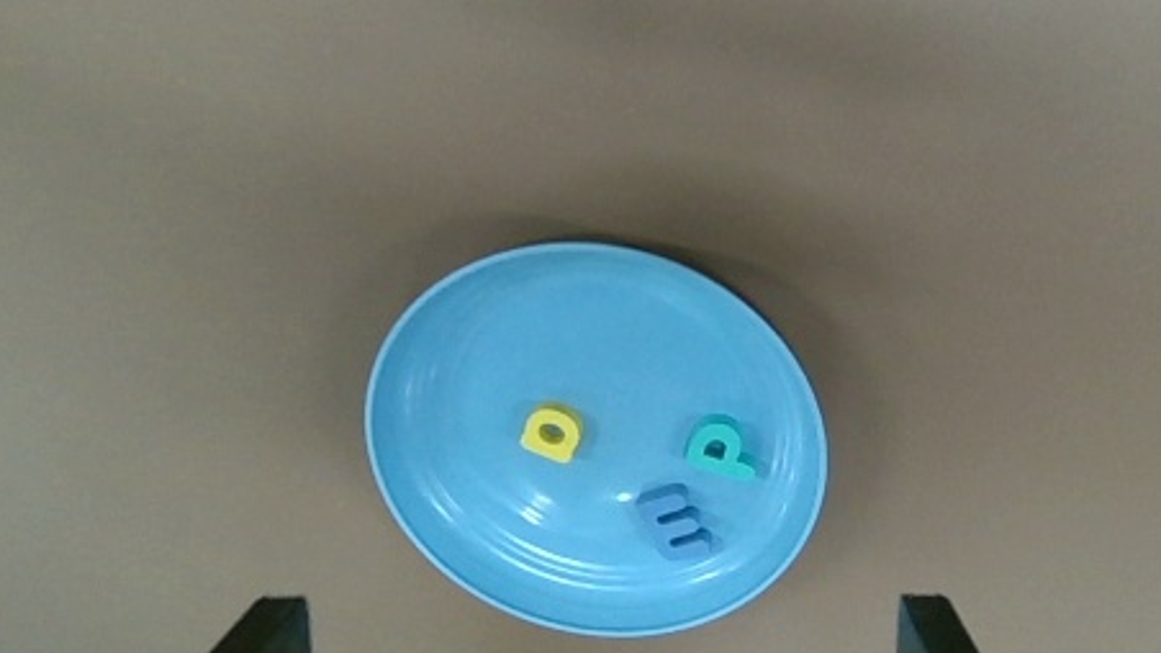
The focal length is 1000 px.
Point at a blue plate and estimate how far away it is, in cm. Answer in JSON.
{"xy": [597, 440], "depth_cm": 44.4}
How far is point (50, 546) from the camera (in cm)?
51.1
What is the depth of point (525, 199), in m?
0.406
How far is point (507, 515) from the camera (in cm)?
46.0
